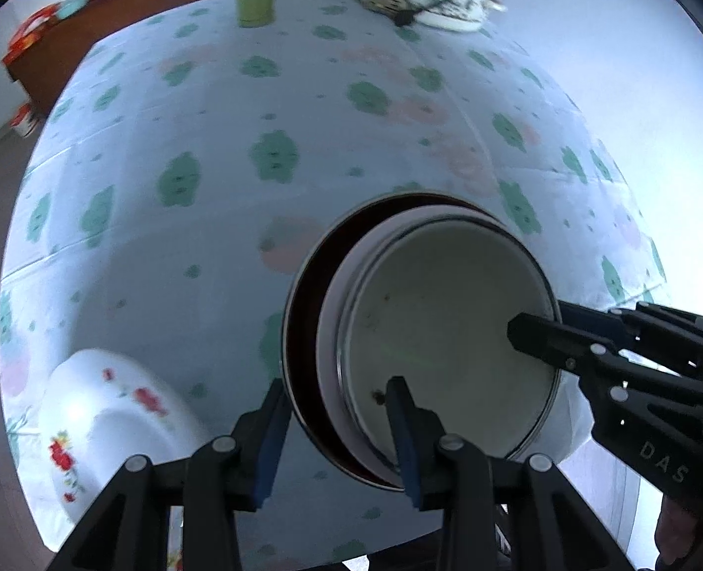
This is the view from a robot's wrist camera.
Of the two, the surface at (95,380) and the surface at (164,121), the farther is the surface at (164,121).
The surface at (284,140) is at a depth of twenty-six centimetres.
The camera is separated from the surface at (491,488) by six centimetres.
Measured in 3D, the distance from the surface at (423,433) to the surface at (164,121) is thirty-eight centimetres.
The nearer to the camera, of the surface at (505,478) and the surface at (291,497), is the surface at (505,478).
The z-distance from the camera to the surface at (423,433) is eight centimetres.
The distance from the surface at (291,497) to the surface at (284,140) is thirty-one centimetres.
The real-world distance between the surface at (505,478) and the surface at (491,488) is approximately one centimetre.
